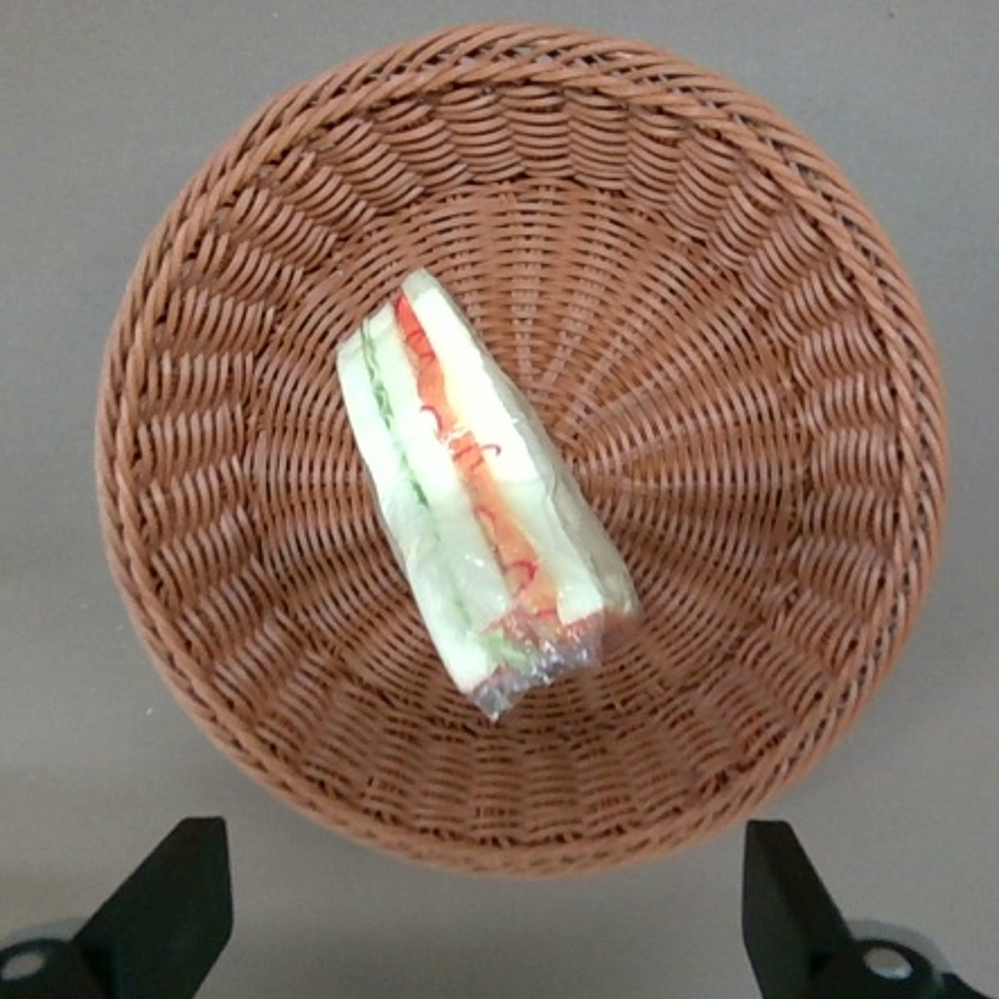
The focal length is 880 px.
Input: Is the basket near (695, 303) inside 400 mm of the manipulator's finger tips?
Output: yes
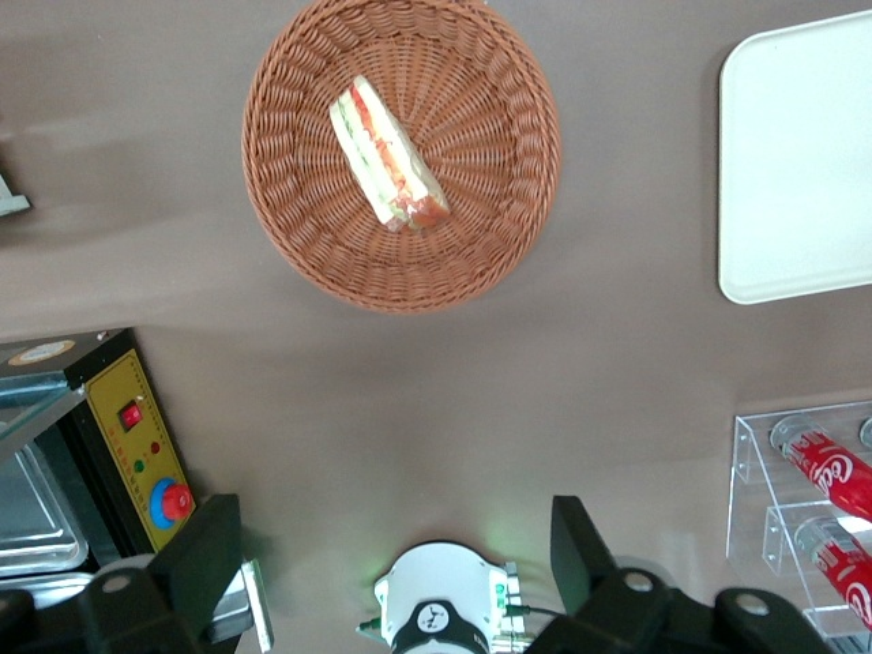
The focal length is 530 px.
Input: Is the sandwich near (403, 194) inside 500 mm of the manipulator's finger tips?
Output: yes
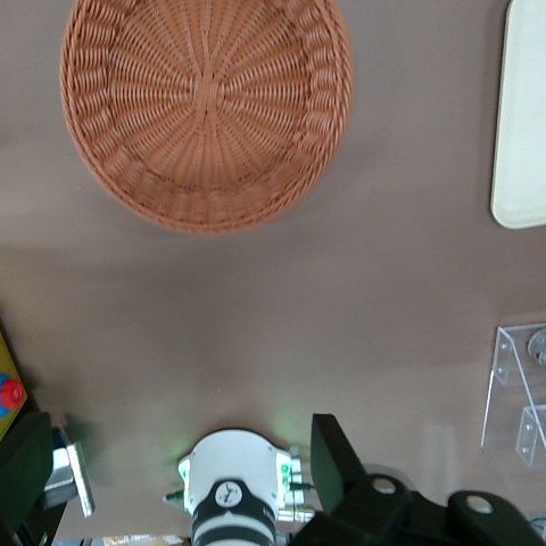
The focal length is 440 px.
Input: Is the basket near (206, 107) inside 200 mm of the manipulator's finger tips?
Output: no
